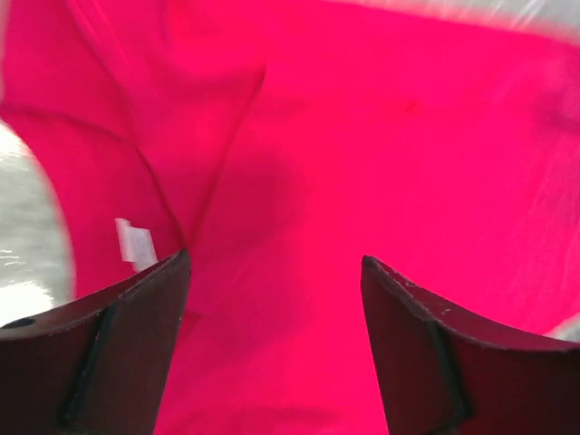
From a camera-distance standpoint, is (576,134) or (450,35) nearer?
(450,35)

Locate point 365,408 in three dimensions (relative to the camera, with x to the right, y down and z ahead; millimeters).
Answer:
(68, 167, 312)

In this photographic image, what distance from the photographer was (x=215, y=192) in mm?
219

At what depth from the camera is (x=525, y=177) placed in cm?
38.8

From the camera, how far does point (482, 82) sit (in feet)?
1.086

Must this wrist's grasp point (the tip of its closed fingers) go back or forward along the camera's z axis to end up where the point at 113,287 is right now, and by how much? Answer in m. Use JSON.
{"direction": "back", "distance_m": 0.045}

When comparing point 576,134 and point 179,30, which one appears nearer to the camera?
point 179,30

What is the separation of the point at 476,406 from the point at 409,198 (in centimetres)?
26.1

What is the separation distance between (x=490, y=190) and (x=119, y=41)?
351 mm

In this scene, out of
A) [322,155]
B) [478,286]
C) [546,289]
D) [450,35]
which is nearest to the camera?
[322,155]

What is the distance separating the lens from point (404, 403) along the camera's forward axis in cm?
9.2

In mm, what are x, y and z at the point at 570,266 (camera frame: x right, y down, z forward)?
(373, 62, 464)

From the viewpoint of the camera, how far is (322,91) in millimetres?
245

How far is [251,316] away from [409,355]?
0.170 metres

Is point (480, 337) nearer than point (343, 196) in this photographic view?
Yes

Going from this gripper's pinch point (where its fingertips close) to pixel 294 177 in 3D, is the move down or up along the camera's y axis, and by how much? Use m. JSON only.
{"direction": "up", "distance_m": 0.047}

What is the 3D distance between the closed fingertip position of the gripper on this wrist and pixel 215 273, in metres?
0.089

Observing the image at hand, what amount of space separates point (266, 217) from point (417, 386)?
0.548 feet

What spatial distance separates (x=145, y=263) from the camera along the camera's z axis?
0.687 feet

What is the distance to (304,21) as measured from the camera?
0.235 meters

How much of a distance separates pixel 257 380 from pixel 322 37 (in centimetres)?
24.5

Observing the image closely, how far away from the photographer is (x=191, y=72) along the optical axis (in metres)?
0.201

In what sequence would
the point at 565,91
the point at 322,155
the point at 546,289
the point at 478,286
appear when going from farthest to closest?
the point at 546,289 > the point at 565,91 > the point at 478,286 > the point at 322,155

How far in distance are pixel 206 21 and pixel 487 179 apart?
301 mm

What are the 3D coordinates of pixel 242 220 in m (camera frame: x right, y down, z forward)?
(-0.030, 0.001, 0.230)

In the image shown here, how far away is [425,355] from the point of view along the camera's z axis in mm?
79

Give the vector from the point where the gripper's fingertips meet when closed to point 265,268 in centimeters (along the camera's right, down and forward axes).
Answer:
(-1.0, 1.6, 9.7)
